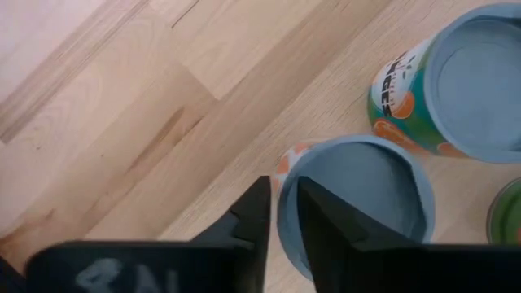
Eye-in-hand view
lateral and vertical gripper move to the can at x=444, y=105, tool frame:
Right: 71 millimeters, up: 32 millimeters.
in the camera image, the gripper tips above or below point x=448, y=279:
Above.
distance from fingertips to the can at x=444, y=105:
80 millimeters.
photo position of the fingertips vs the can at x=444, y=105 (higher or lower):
Lower.
